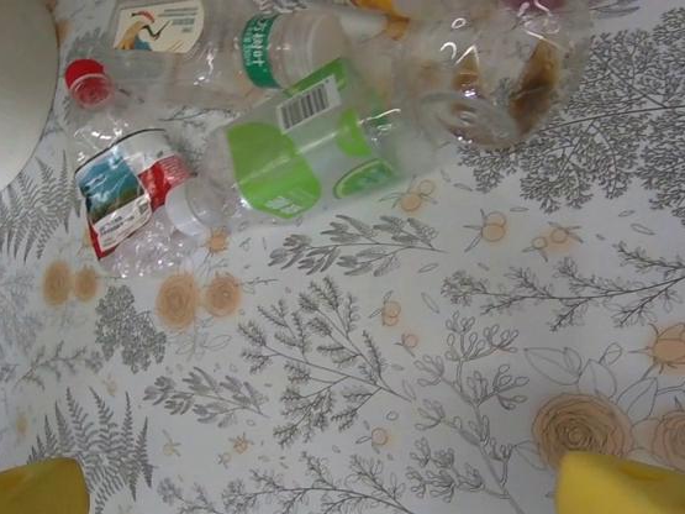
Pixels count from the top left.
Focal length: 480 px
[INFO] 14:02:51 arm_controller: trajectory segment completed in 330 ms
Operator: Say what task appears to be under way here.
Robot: Probably picking up or sorting items
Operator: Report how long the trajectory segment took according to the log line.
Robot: 330 ms
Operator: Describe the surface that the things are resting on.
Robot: A white surface with a floral and leaf pattern
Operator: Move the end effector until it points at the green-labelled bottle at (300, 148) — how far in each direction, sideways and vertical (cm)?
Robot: 0.7 centimetres left, 3.7 centimetres up
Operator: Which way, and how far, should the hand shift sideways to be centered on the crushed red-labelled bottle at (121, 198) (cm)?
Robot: 13.3 centimetres left
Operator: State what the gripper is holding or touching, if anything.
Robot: The gripper doesn't appear to be holding or touching anything.
